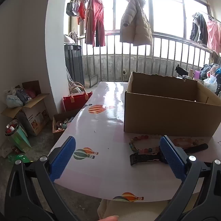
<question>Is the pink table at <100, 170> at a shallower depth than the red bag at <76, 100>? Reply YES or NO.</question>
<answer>YES</answer>
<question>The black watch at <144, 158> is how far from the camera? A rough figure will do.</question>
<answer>approx. 19 centimetres</answer>
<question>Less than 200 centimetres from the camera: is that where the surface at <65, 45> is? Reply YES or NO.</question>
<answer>YES</answer>
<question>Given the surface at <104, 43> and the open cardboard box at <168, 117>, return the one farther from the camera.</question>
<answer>the surface at <104, 43></answer>
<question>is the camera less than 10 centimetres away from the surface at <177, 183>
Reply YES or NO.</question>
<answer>NO</answer>
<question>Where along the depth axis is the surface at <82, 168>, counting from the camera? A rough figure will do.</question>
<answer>approx. 19 centimetres</answer>
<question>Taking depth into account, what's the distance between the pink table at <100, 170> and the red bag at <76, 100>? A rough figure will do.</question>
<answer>approx. 94 centimetres</answer>
